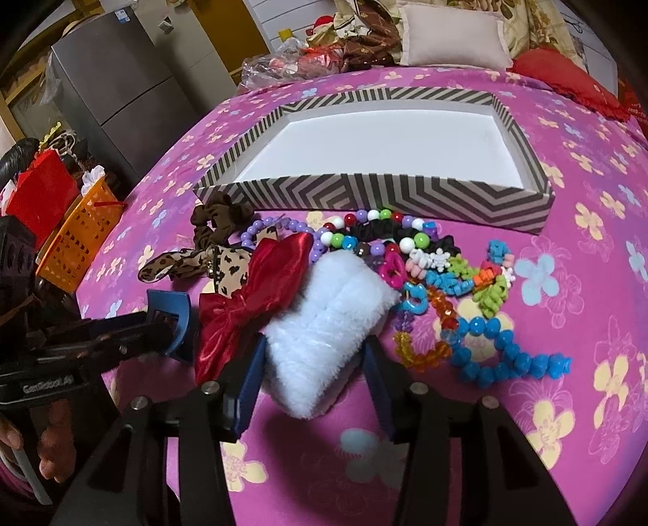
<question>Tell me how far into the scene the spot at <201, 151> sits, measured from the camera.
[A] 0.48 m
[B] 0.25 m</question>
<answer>[A] 0.48 m</answer>
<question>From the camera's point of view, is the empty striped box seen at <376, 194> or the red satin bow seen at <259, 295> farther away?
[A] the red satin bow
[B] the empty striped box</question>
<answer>[B] the empty striped box</answer>
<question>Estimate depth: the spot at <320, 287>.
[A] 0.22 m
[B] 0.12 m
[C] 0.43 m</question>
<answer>[B] 0.12 m</answer>
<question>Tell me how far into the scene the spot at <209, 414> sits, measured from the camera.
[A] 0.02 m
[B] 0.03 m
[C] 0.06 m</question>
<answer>[C] 0.06 m</answer>
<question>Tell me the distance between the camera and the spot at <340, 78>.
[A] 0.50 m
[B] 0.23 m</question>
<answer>[A] 0.50 m</answer>
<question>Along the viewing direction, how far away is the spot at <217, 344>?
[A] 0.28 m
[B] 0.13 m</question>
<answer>[B] 0.13 m</answer>
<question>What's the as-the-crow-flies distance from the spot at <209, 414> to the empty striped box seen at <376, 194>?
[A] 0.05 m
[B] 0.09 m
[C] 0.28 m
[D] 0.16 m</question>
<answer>[D] 0.16 m</answer>
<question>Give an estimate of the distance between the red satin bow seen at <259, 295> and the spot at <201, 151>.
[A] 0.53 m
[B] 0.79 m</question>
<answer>[A] 0.53 m</answer>
